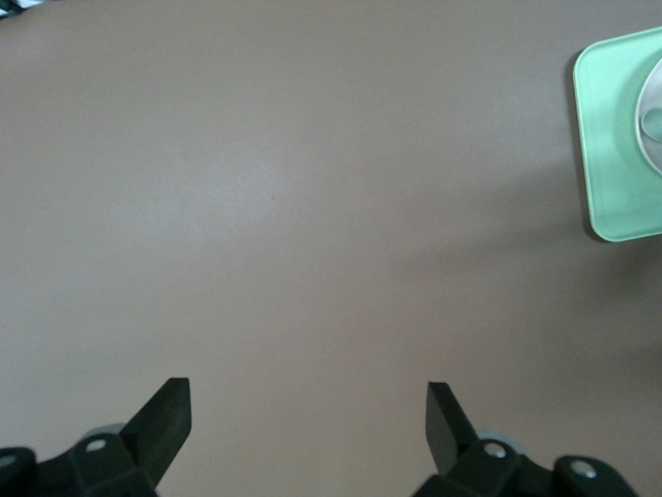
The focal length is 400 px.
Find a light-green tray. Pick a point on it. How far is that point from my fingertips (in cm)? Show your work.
Where the fingertips would meet: at (309, 404), depth ~ 16.4 cm
Light-green tray: at (612, 69), depth ~ 52.1 cm
Forward = object depth - fingertip depth = 52.1 - 16.4 = 35.7 cm
Right of the fingertips ~ 37.5 cm
Down from the fingertips ~ -30.2 cm
Distance = sqrt(forward**2 + right**2 + down**2) = sqrt(35.7**2 + 37.5**2 + (-30.2)**2) = 59.9 cm
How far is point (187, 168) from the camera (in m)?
0.588
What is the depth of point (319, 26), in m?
0.545
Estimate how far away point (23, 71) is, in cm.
58.5
